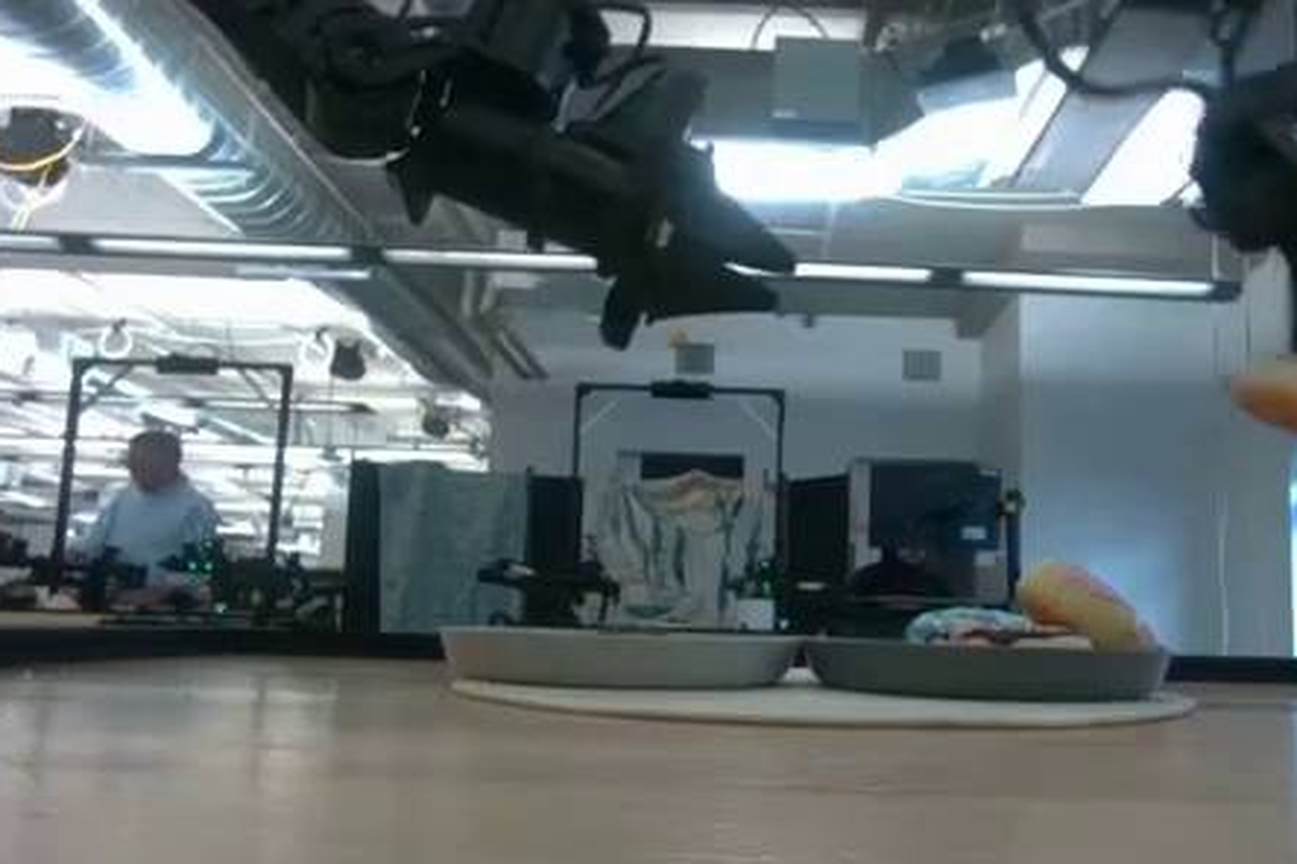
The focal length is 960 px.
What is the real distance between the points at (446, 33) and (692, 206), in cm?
15.0
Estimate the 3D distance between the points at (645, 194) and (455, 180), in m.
0.115
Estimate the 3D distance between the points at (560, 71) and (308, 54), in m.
0.131
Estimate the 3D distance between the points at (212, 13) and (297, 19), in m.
0.056
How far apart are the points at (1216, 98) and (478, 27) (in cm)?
38.8
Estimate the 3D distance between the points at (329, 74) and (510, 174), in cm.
9.5
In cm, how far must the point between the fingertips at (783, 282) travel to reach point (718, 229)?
5.4
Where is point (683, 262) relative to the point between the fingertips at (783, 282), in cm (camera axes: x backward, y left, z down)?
-1.5, 5.9, -1.6
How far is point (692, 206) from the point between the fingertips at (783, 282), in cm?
6.9
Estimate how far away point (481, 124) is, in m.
0.506
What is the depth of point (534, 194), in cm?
50.4
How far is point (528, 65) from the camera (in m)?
0.519
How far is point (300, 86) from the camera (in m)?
0.483
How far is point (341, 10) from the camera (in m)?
0.476
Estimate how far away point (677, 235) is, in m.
0.502
